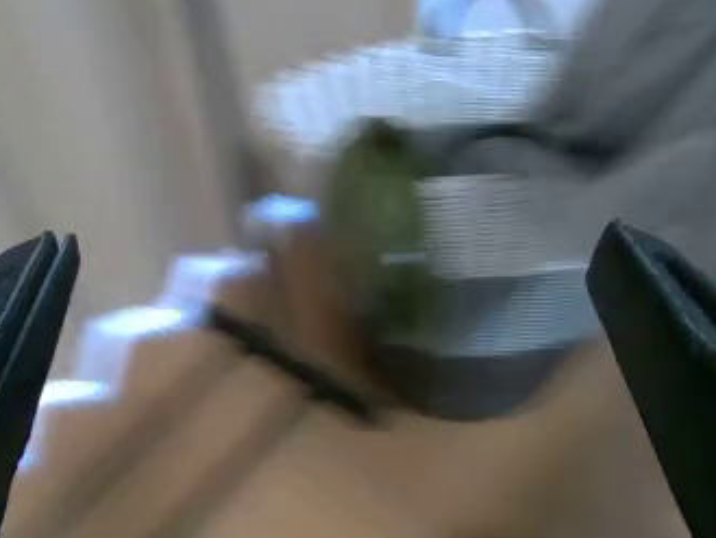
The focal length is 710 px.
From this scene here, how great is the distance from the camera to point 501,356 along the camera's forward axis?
3.161ft

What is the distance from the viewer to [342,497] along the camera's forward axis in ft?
3.285

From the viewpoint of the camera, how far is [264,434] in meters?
1.073

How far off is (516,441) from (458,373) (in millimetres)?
161

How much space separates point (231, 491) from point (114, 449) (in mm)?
207

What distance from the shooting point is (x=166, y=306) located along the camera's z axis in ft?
4.071

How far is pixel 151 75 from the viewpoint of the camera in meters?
1.003

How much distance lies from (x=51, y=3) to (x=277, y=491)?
71.7cm

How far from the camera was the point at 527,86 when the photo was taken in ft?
3.403

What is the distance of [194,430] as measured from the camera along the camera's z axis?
1.085 meters

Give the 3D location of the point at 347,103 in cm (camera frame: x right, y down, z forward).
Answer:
(-1.9, -23.2, 101.2)

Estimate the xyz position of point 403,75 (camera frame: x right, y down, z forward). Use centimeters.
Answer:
(6.0, -27.1, 101.7)

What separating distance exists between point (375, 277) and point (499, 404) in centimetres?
40.4

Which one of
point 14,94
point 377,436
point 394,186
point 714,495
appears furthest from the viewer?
point 377,436

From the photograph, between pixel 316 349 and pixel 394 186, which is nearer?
pixel 394 186

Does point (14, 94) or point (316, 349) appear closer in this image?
point (14, 94)

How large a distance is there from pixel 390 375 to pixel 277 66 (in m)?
0.544

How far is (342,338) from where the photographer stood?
1.184 meters

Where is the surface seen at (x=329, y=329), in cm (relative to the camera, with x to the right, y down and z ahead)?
(-5.2, 10.2, 120.1)

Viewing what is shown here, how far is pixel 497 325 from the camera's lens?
91.1cm

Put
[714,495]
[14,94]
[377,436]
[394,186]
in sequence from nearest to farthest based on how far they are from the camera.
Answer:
[714,495] → [394,186] → [14,94] → [377,436]

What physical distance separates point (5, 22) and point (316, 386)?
669mm
